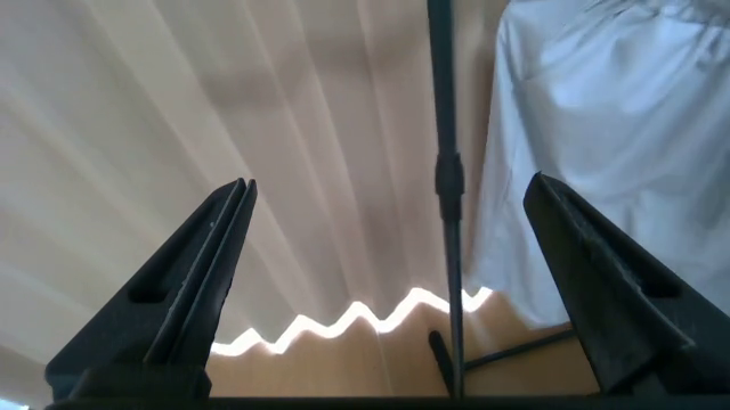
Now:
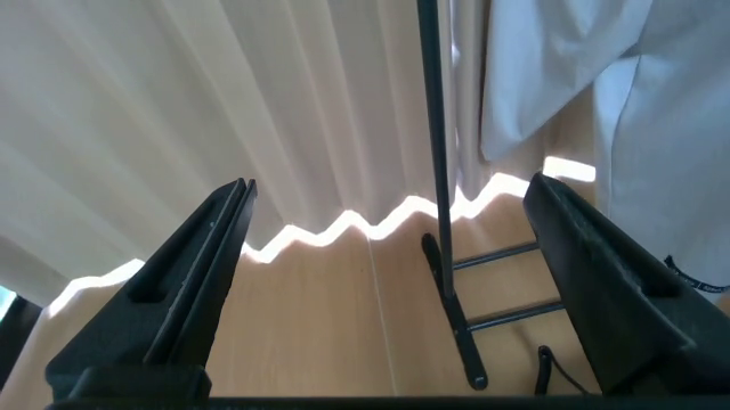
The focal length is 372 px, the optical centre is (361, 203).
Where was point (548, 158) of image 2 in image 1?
hidden
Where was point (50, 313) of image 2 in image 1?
out of view
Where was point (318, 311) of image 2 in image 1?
hidden
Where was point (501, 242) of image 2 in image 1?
[501, 339]
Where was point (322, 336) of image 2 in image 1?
out of view
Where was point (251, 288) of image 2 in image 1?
[266, 381]
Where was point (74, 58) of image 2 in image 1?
[122, 224]
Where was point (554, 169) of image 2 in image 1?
hidden
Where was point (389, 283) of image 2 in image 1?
[398, 380]
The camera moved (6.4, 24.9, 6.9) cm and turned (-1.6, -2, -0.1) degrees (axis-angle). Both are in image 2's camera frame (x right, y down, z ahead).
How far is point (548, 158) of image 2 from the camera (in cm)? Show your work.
Match in image 1: hidden, so can't triangulate
Depth ≈ 96.1 cm
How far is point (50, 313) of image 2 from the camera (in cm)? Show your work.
Match in image 1: out of view, so can't triangulate
Depth ≈ 108.3 cm
